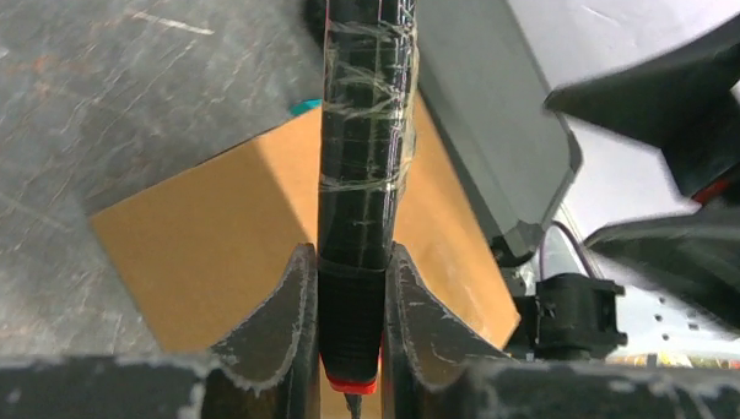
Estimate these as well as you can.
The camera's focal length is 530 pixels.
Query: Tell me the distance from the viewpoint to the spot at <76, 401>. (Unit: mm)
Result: 32
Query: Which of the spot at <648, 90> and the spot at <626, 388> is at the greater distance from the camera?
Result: spot at <648, 90>
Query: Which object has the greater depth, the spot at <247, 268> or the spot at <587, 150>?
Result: spot at <587, 150>
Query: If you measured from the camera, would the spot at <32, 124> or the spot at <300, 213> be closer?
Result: spot at <300, 213>
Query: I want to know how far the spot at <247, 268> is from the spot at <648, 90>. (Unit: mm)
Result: 220
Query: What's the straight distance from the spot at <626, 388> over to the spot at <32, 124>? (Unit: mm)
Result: 364
